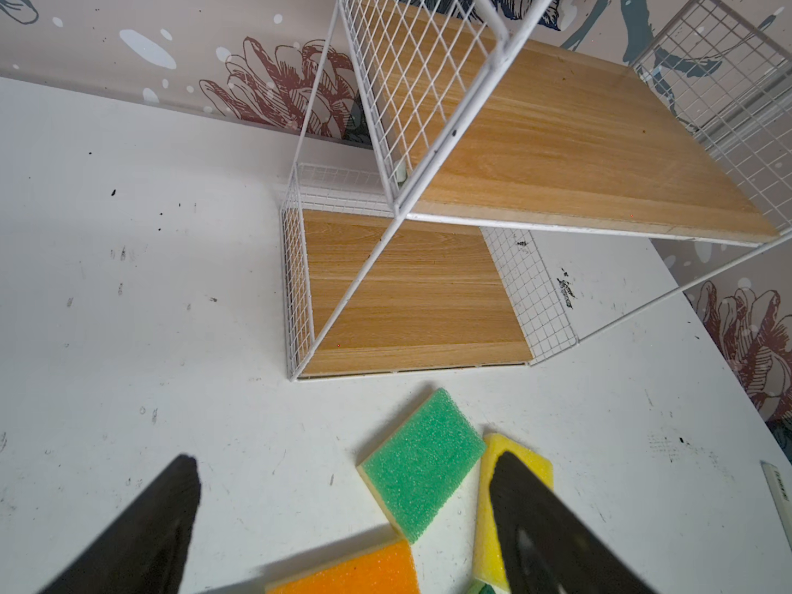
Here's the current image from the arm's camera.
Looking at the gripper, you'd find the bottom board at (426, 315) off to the right in this shot.
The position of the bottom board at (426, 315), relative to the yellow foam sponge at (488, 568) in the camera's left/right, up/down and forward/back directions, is 26 mm to the left, 184 mm up and 117 mm forward.
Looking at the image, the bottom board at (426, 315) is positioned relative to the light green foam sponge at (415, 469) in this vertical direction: up.
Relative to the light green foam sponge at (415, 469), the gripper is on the left.
